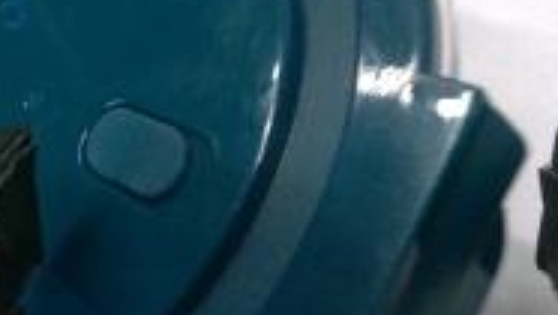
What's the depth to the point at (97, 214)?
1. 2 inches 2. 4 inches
2
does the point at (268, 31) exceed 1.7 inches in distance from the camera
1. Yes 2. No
1
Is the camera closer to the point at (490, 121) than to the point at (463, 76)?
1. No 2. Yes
2
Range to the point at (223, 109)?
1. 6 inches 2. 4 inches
2
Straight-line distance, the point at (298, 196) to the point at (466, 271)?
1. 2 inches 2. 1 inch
2
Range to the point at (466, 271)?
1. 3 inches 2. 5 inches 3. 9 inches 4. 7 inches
1
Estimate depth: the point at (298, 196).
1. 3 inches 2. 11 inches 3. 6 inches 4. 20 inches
1
